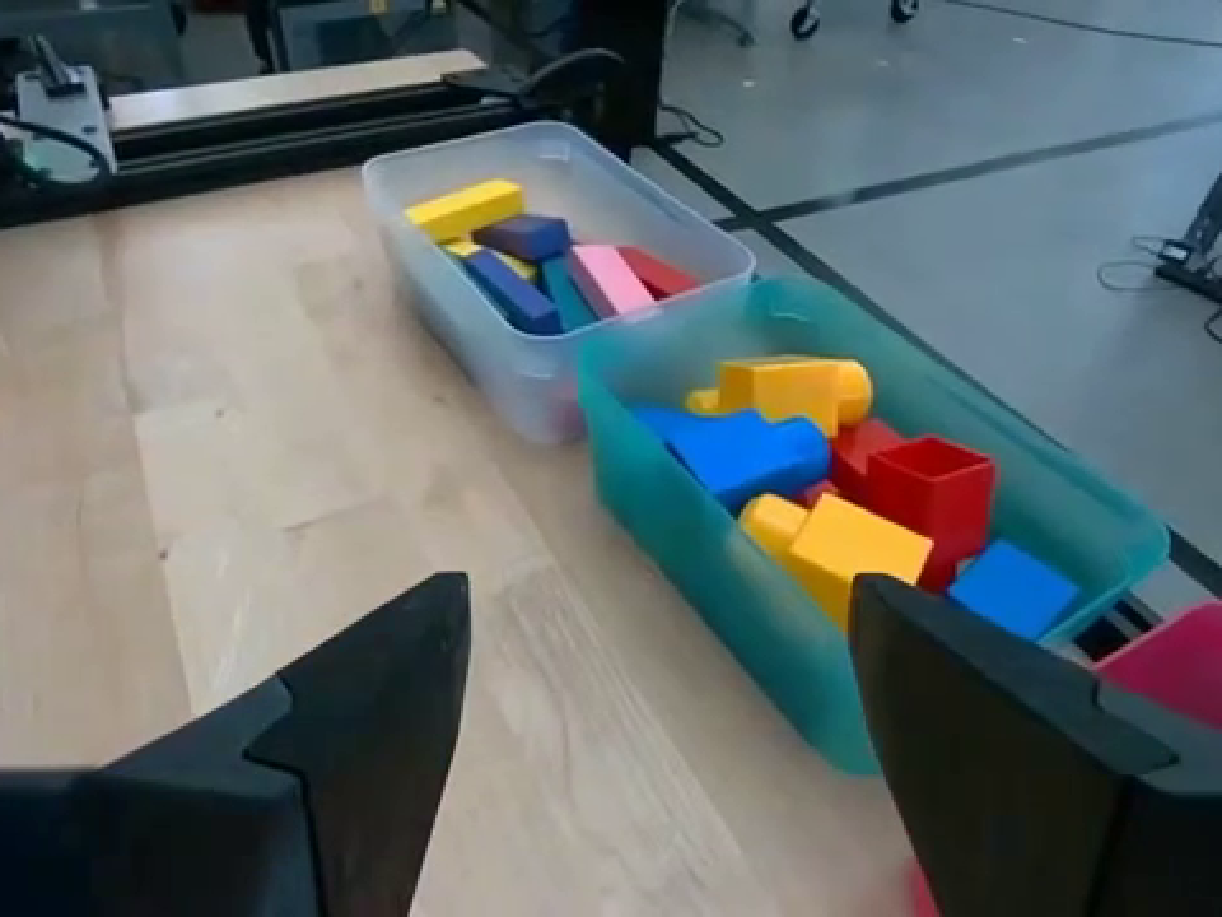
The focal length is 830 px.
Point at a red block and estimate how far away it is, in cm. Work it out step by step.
Location: (930, 480)
Endpoints: (902, 446), (977, 552)
Size in the image = √((977 − 902)² + (552 − 446)²) = 130 px
Real size ≈ 4.5 cm
Depth = focal length × real size ÷ size in the image = 830 × 4.5 ÷ 130 = 28.7 cm
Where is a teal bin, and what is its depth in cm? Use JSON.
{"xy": [1067, 518], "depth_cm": 29.0}
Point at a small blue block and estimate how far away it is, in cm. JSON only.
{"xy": [1011, 587], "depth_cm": 28.3}
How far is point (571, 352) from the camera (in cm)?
33.0
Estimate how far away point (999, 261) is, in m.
2.184
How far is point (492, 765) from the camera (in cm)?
26.8
